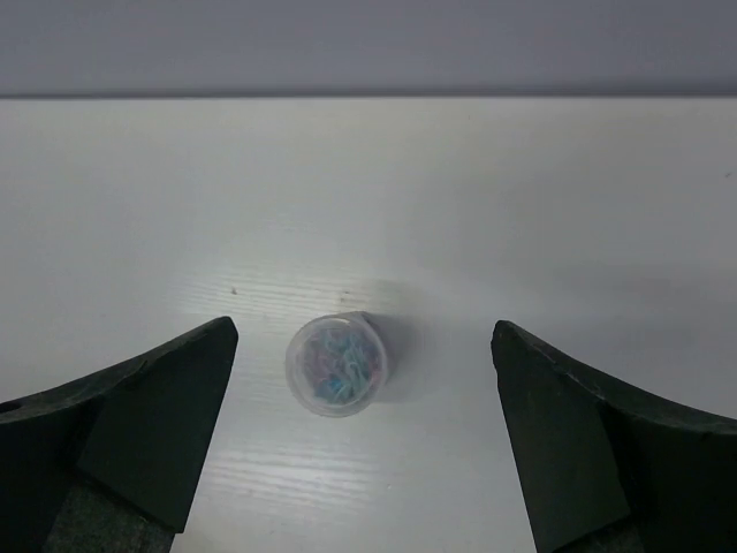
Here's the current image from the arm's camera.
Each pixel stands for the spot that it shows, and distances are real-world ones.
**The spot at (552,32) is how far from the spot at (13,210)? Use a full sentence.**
The distance separating the spot at (13,210) and the spot at (552,32) is roughly 409 millimeters.

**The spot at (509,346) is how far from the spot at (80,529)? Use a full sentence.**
The distance separating the spot at (80,529) and the spot at (509,346) is roughly 106 millimeters.

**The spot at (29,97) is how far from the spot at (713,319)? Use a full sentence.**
The distance separating the spot at (713,319) and the spot at (29,97) is roughly 516 millimeters.

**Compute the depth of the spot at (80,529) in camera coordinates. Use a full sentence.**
The scene depth at the spot at (80,529) is 76 millimeters.

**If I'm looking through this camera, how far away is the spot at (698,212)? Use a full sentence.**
The spot at (698,212) is at a depth of 283 millimeters.

